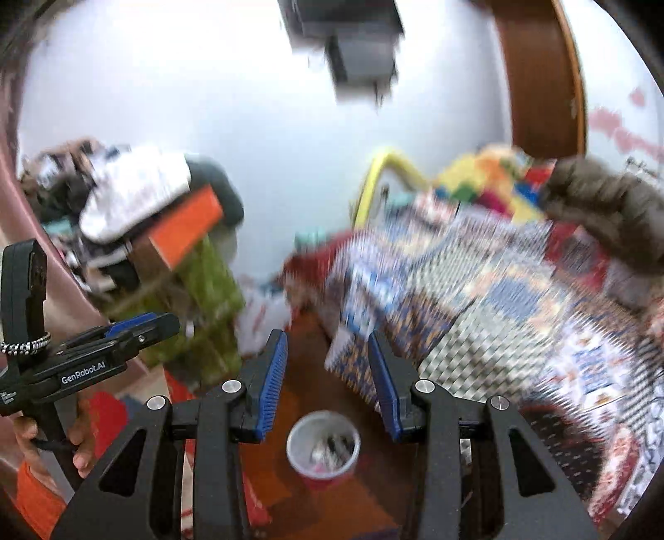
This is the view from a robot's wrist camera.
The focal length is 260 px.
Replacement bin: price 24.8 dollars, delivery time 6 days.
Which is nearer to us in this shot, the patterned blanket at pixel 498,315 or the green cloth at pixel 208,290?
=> patterned blanket
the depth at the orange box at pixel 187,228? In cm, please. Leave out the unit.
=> 58.5
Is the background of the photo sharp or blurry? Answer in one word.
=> Blurry
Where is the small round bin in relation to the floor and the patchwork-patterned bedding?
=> It stands on the reddish-brown floor, next to the patchwork-patterned bedding.
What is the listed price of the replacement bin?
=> 24.8 dollars
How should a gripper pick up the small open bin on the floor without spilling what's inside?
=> Grip it gently by the rim and keep it upright while lifting.
